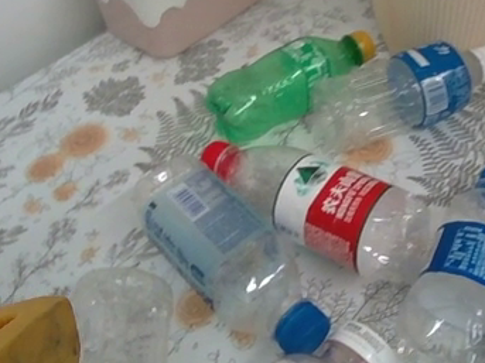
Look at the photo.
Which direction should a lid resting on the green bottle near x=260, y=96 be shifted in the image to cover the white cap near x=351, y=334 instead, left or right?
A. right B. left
A

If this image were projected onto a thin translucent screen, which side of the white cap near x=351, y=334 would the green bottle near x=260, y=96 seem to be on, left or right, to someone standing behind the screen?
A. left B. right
B

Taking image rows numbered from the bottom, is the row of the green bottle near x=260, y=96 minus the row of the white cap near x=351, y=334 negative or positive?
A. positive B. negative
A

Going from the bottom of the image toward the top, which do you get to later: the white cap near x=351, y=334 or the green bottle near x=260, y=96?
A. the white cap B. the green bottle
B

